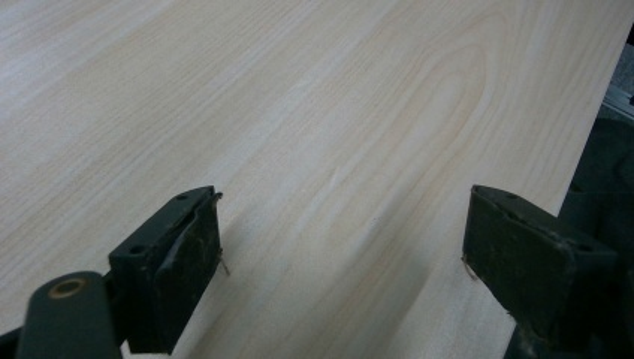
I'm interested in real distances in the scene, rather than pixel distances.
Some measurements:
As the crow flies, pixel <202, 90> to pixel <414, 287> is 11.4 centimetres.
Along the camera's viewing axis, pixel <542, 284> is 6.9 centimetres out.
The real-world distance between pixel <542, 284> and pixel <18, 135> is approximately 17.2 centimetres.
